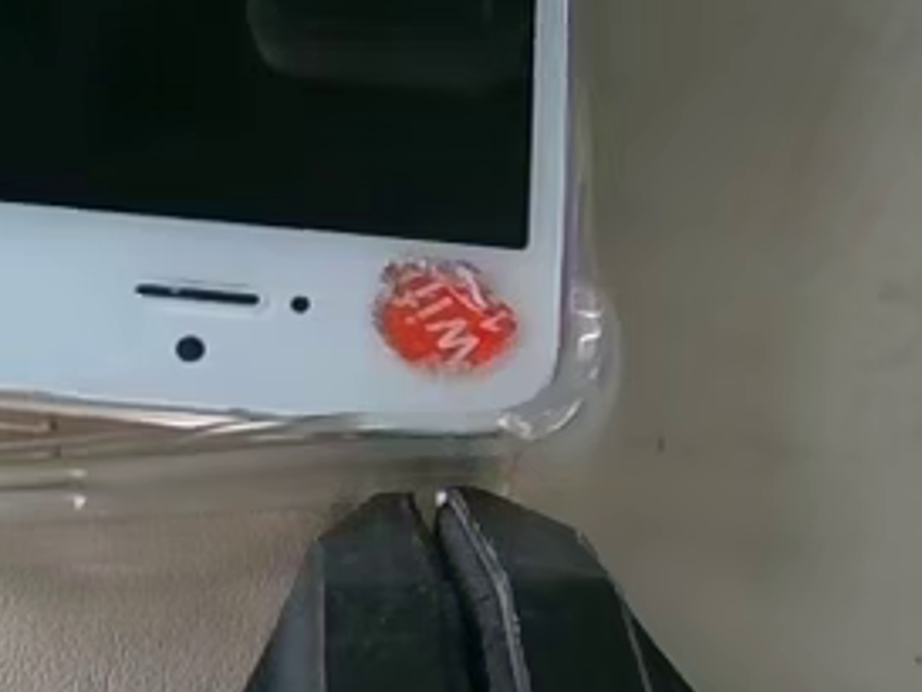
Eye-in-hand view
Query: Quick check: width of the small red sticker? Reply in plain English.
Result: My estimate is 0.4 in.
